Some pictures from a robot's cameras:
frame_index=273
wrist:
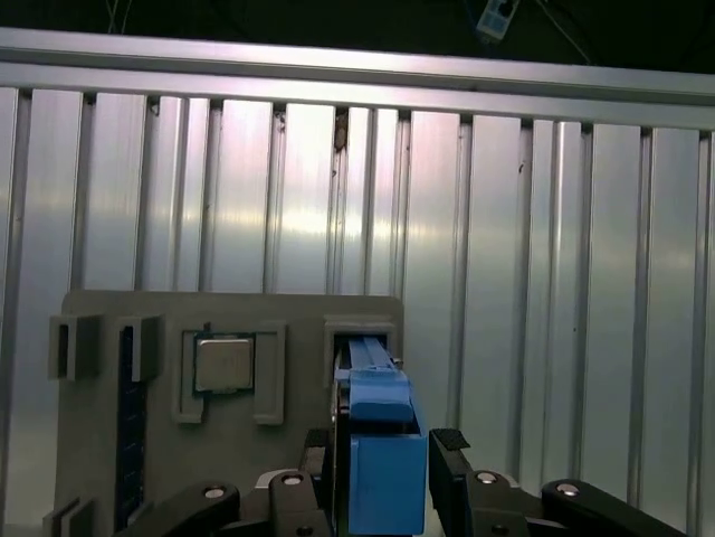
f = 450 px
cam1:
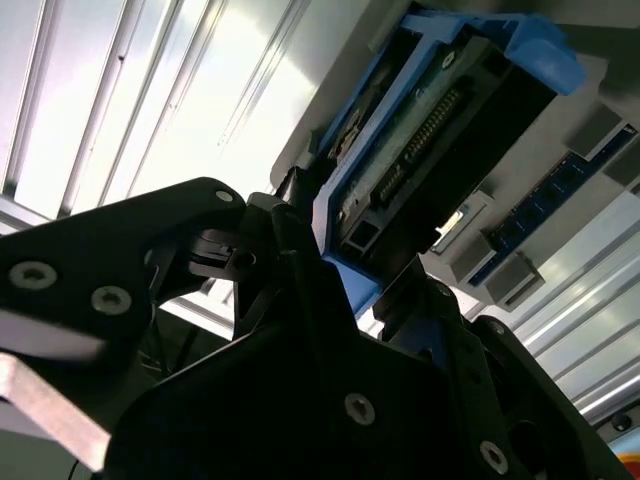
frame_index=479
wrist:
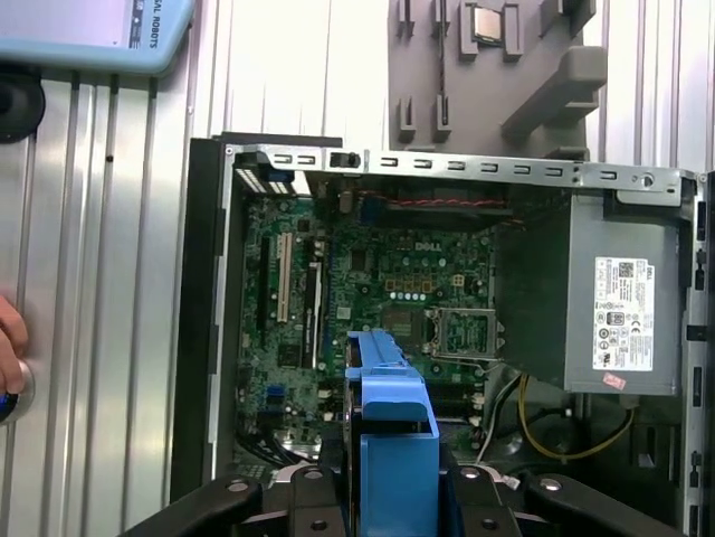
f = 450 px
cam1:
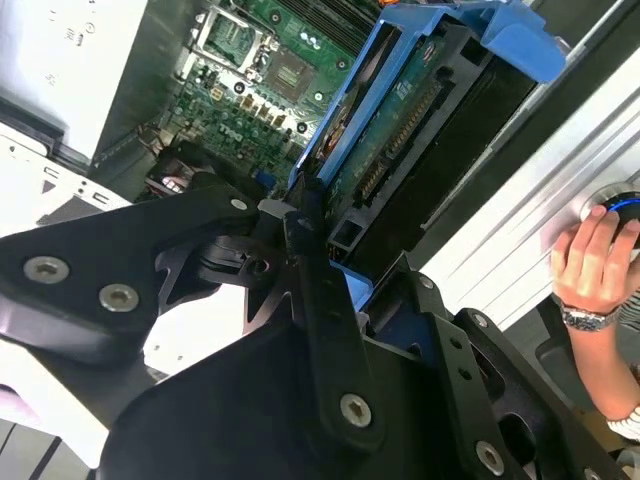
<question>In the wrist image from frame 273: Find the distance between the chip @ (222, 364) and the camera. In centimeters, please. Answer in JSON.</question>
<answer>{"result_cm": 25.9}</answer>
